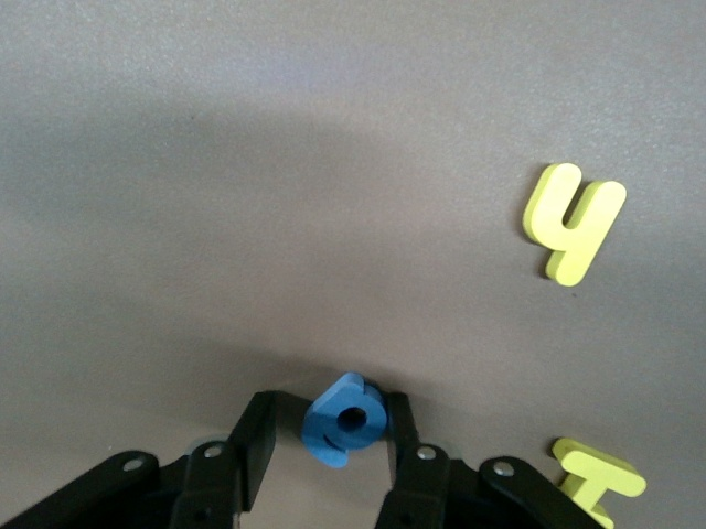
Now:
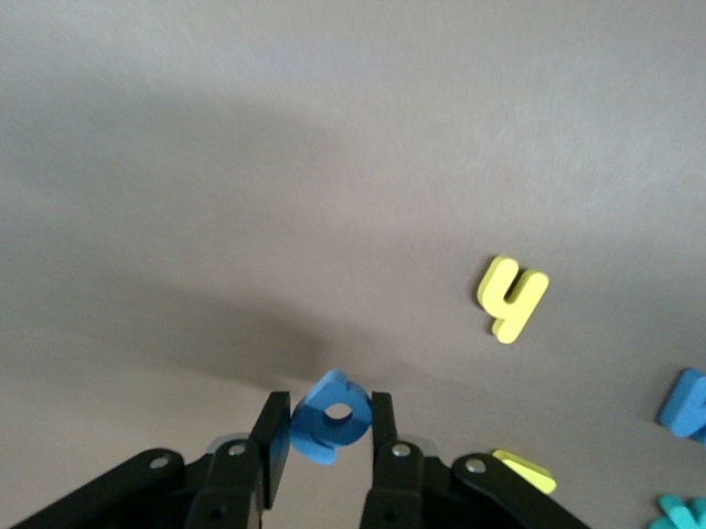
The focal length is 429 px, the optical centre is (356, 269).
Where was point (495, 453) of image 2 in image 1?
[557, 443]
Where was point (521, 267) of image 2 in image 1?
[584, 177]
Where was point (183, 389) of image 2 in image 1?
[144, 374]
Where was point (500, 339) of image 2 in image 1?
[559, 282]
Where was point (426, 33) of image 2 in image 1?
out of view
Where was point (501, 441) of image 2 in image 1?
[565, 427]
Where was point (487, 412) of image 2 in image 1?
[544, 388]
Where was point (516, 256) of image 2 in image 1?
[577, 162]
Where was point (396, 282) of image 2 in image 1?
[410, 212]
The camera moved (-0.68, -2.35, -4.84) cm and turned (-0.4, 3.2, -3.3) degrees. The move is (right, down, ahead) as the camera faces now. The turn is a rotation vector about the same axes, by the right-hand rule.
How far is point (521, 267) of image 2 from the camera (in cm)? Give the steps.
Match in image 1: (584, 177)
Lens distortion: small
Without the rotation = (584, 177) rotated by (0.4, -3.2, 3.3) degrees = (559, 189)
Disparity in y = 189 - 267 = -78 px
Pixels from centre = 189 - 269 = -80 px
Depth = (focal length * move down - pixels from centre * move ahead) / disparity = (429 * (-2.35) - (-80) * (-4.84)) / (-78) = (-1008.15 - 387.2) / (-78) = -1395.35 / (-78) = 17.9 cm
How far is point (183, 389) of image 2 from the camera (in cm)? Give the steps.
Match in image 1: (144, 374)
Lens distortion: small
Without the rotation = (144, 374) rotated by (0.4, -3.2, 3.3) degrees = (108, 361)
Disparity in x = 108 - 183 = -75 px
Pixels from centre = 108 - 356 = -248 px
Depth = (focal length * move right - pixels from centre * move ahead) / disparity = (429 * (-0.68) - (-248) * (-4.84)) / (-75) = (-291.72 - 1200.32) / (-75) = -1492.04 / (-75) = 19.9 cm
